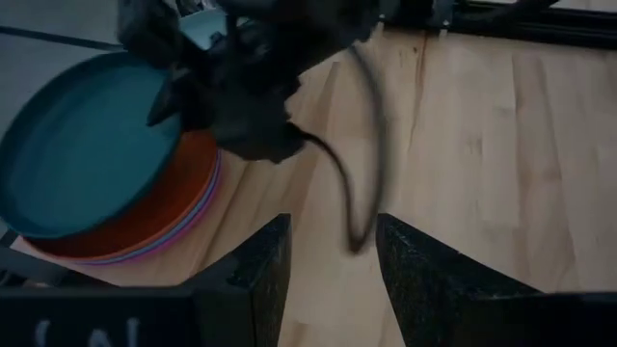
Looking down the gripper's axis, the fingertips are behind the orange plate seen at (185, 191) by 18 centimetres.
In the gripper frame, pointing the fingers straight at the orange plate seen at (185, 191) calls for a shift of 13 centimetres left and 6 centimetres down.
